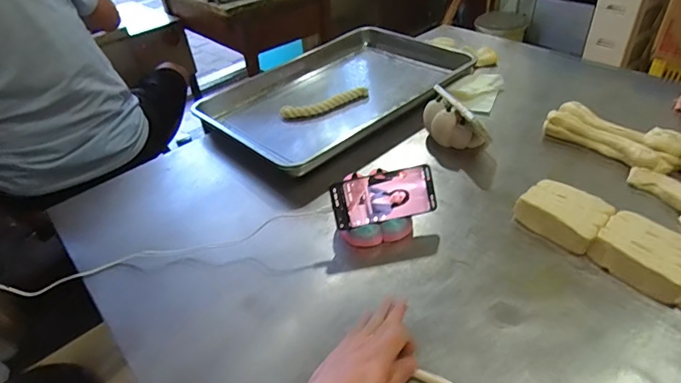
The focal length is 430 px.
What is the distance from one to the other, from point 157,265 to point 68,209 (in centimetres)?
30.1

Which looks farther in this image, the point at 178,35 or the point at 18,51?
the point at 178,35

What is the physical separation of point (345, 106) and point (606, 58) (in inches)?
60.85

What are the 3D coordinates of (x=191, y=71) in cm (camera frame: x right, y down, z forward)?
(-66.4, -53.7, 191.7)

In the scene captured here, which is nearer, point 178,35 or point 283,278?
point 283,278

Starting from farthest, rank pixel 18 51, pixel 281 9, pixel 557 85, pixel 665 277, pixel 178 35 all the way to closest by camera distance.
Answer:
pixel 557 85, pixel 178 35, pixel 281 9, pixel 18 51, pixel 665 277

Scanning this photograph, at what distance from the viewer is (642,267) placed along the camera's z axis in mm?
561

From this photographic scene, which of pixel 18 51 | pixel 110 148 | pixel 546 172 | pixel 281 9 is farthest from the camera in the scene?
pixel 281 9

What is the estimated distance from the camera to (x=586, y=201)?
2.117ft

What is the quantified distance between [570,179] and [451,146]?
21.8cm

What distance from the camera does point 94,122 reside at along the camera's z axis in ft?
3.524

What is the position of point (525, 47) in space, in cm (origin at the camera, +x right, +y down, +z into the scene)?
(95.0, -73.9, 220.8)

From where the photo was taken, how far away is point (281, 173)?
0.832 metres

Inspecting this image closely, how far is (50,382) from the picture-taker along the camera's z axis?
124.4cm

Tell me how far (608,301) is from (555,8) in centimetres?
199.6

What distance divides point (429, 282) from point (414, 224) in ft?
0.359

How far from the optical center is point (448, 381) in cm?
48.9

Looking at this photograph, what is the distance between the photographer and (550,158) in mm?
811

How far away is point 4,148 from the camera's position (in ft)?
3.212

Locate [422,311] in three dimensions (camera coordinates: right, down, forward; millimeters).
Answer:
(108, 158, 566)

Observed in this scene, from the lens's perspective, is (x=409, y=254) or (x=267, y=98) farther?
(x=267, y=98)

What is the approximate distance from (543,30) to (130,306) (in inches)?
90.11

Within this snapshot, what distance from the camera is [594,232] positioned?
0.605 meters
